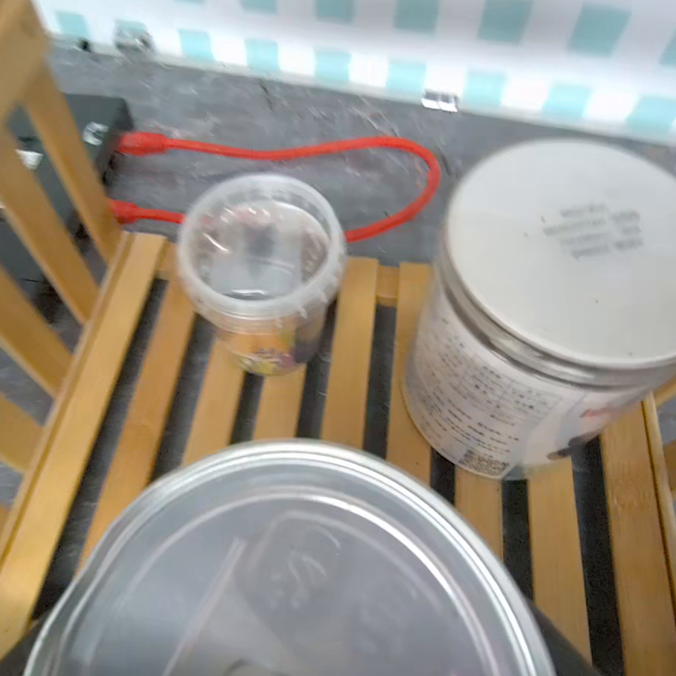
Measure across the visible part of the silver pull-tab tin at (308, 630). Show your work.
Actual span ≈ 7.5 cm
Endpoints: (41, 630), (540, 630)
Apparent span = 540 − 41 = 499 px
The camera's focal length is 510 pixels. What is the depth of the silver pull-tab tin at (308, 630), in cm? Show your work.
Distance from the camera = focal length × actual span / apparent span = 510 × 7.5 / 499 = 7.7 cm
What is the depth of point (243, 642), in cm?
7.8
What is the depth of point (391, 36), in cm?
39.0
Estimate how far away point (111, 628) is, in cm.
7.8
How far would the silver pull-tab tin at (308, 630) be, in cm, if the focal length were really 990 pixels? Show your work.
Distance from the camera = focal length × actual span / apparent span = 990 × 7.5 / 499 = 14.9 cm
